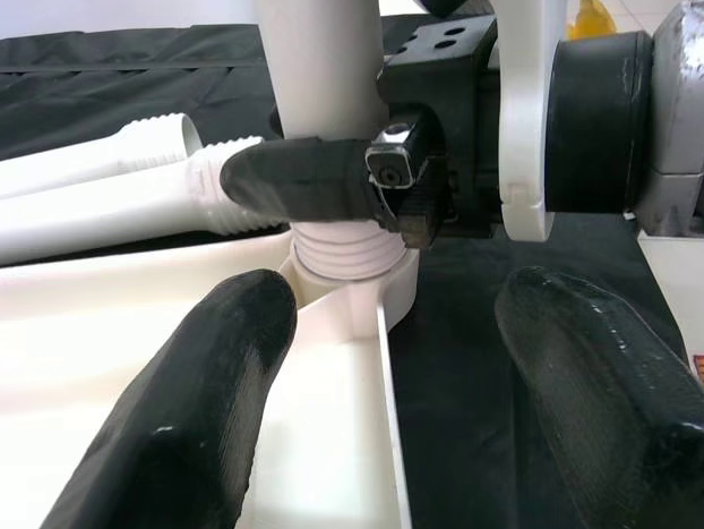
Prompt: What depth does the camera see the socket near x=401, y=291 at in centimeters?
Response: around 18.8 centimetres

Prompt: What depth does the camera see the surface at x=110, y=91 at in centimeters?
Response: around 39.8 centimetres

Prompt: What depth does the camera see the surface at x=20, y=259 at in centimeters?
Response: around 23.3 centimetres

